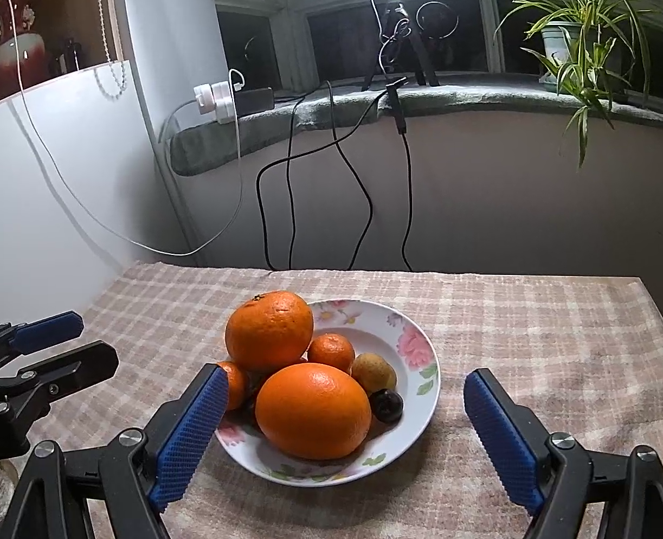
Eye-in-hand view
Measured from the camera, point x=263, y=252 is 63.9 centimeters away.
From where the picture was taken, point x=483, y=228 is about 46.0 centimeters away.
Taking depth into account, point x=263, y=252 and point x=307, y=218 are 13.2 centimeters apart.
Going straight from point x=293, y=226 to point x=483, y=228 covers 31.7 centimeters.
